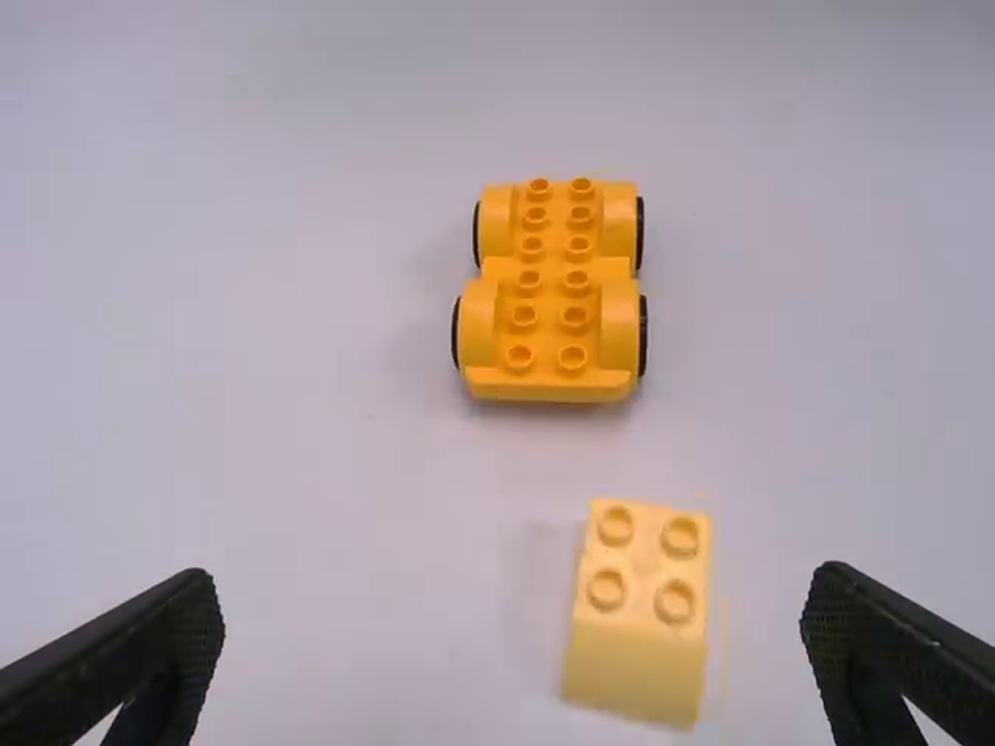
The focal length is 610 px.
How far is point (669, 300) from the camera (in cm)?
22.2
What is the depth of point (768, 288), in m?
0.22
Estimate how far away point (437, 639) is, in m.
0.16
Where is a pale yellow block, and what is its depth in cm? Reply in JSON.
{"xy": [639, 623], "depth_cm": 13.8}
